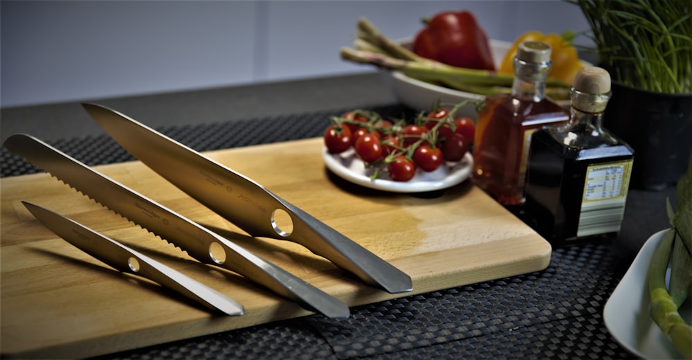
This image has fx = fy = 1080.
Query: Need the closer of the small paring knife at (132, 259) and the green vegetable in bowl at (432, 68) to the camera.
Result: the small paring knife
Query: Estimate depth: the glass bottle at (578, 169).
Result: I'd say 970mm.
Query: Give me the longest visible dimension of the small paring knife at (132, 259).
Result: My estimate is 204mm.
